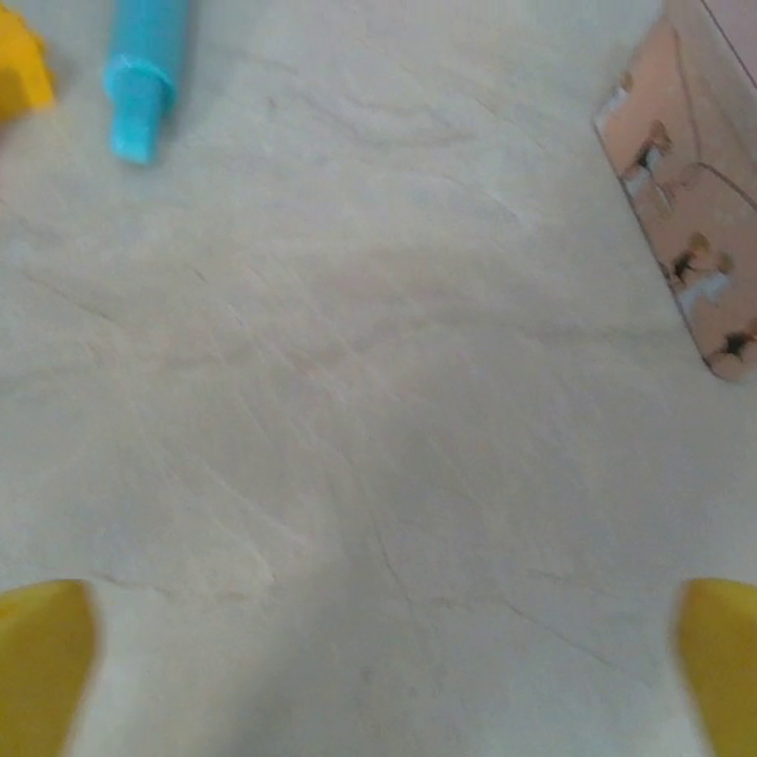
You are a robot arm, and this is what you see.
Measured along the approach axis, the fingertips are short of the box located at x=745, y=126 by 204 mm.
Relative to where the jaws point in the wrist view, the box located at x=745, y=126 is 56 mm up.
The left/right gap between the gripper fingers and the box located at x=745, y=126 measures 150 mm right.
